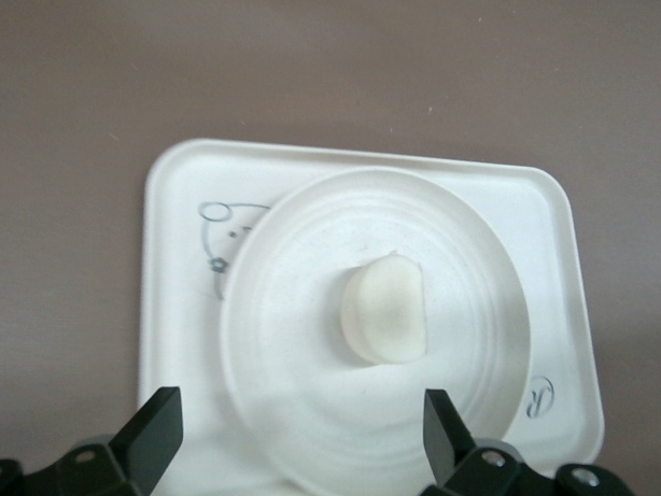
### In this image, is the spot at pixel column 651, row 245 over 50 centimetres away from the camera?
no

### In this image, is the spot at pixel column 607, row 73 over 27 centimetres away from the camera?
yes

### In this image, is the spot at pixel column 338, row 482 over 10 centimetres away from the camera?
yes

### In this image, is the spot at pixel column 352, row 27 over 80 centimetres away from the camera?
no

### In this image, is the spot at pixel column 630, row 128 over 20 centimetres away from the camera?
yes

